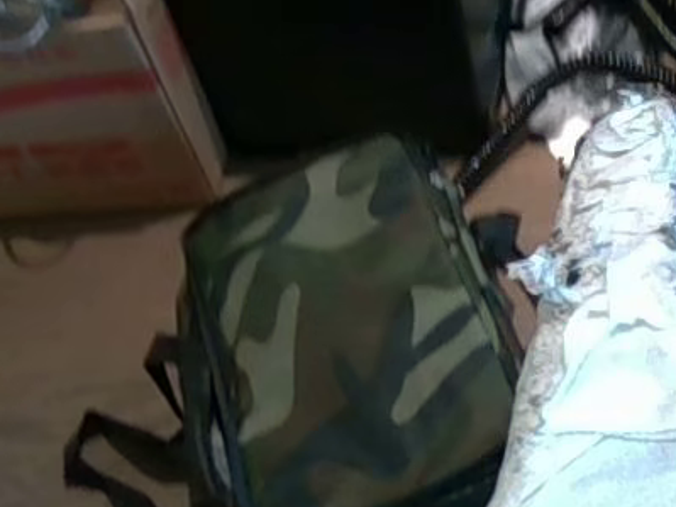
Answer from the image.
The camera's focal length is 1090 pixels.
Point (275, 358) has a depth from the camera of 74.0 cm.
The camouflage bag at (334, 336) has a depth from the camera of 73.2 cm.
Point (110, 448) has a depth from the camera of 92.0 cm.
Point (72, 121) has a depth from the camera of 99.1 cm.
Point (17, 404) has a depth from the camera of 97.2 cm.
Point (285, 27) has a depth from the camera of 93.8 cm.
